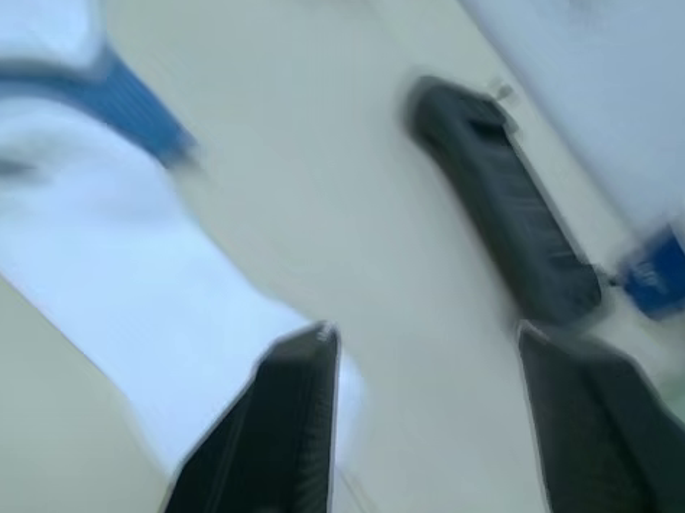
**Question:** Does the camera see the spot at pixel 408,20 from a shorter distance than the spot at pixel 557,286? Write 1 for yes and 0 for no.
**Answer:** 0

**Question:** Does the camera see the spot at pixel 6,104 from a shorter distance than the spot at pixel 477,0? Write 1 for yes and 0 for no.
**Answer:** 1

**Question:** Does the camera see the spot at pixel 187,244 from a shorter distance than the spot at pixel 315,340? Write 1 for yes and 0 for no.
**Answer:** 0

**Question:** What's the depth of the spot at pixel 192,156 in this frame (cm)? Reply in plain English.
**Answer:** As far as I can tell, the spot at pixel 192,156 is 29.6 cm from the camera.

**Question:** How long would a straight line from the spot at pixel 557,286 to the spot at pixel 187,244 be (cm)? Reply in plain English.
**Answer:** Measured in 3D, the distance from the spot at pixel 557,286 to the spot at pixel 187,244 is 21.9 cm.

**Question:** Let me check the distance from the spot at pixel 408,20 to the spot at pixel 315,340. In cm, please. Reply in plain English.
**Answer:** From the spot at pixel 408,20 to the spot at pixel 315,340 it is 47.0 cm.

